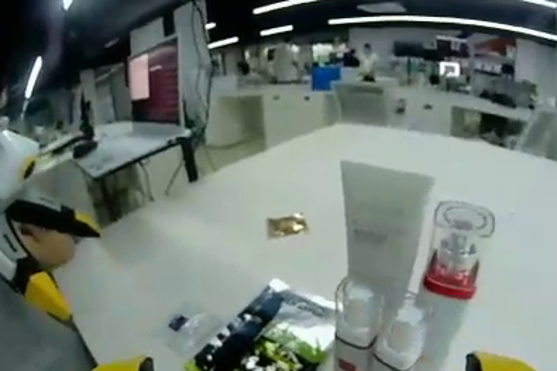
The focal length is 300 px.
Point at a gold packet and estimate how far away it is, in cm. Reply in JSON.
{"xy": [288, 226], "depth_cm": 49.7}
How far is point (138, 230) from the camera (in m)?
0.524
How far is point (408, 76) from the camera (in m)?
4.356
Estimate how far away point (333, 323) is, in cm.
30.7
